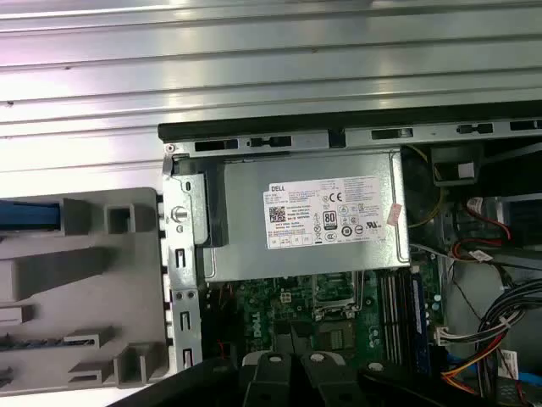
The depth of the surface at x=428, y=67 is 391 mm.
The depth of the surface at x=180, y=249 is 205 mm.
Straight-line distance, the surface at x=428, y=67 to the surface at x=451, y=92: 40 mm.
In the comparison between the surface at x=180, y=220 and the surface at x=451, y=92, the closer to the camera is the surface at x=180, y=220.
In this image, the depth of the surface at x=417, y=57 is roughly 391 mm.
Measured from the camera, the surface at x=197, y=287 is 205 mm away.
Judging by eye, the surface at x=36, y=354 is 359 mm from the camera.
